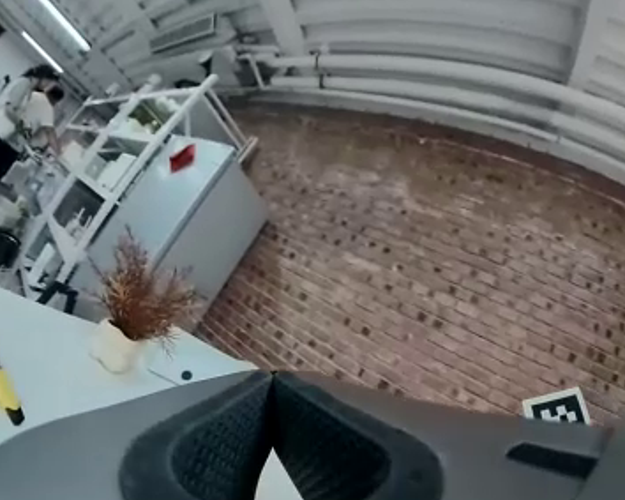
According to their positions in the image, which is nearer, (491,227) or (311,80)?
(491,227)

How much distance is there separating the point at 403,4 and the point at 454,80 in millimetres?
606

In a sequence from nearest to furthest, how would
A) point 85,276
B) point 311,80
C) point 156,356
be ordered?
point 156,356 → point 85,276 → point 311,80

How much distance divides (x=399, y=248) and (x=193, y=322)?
1.198m

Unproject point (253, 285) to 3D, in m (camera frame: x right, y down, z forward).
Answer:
(-0.342, 0.209, 1.531)

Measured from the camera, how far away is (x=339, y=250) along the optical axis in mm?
1488

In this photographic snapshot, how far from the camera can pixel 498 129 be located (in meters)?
1.475

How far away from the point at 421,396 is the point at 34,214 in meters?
3.012

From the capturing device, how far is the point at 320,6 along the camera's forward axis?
156.3 cm

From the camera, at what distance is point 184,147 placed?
4.059ft

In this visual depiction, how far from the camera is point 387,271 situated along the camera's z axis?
1.372 metres

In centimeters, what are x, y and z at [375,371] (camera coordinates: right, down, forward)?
(29.8, 56.1, 118.9)

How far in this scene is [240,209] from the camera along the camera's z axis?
1372 mm

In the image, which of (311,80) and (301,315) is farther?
(311,80)

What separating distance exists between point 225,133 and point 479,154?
1.696 m

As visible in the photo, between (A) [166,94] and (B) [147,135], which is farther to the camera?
(A) [166,94]

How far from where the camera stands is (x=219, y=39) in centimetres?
188.4

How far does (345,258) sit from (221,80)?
2.147m

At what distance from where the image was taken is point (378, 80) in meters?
1.591

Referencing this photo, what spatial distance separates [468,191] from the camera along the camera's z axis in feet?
4.682

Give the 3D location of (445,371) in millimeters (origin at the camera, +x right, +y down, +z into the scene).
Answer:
(603, 540, 1110)

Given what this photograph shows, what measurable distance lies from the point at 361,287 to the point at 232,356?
0.790 meters

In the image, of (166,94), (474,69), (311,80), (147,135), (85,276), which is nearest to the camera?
(85,276)
